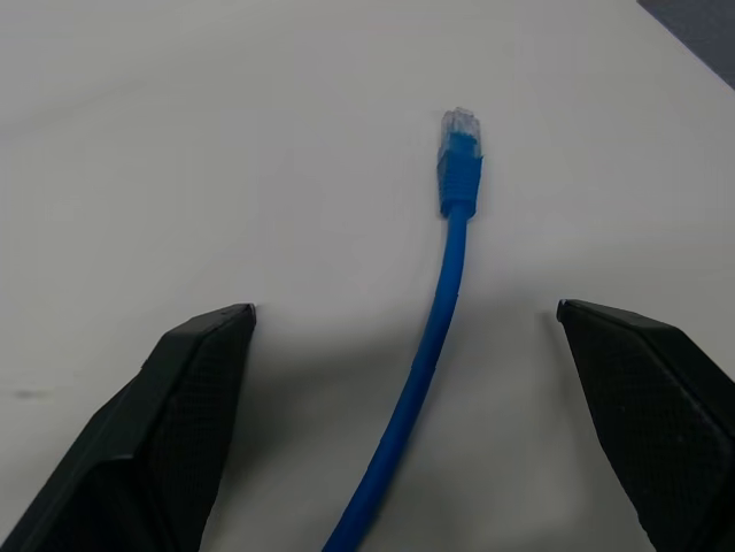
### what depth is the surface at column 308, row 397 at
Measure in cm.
It's 10 cm away.

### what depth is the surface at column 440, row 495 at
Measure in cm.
It's 9 cm away.

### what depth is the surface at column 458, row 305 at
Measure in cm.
It's 11 cm away.

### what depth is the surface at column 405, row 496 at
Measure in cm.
It's 9 cm away.

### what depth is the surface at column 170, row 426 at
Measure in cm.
It's 6 cm away.

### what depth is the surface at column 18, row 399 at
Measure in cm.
It's 9 cm away.

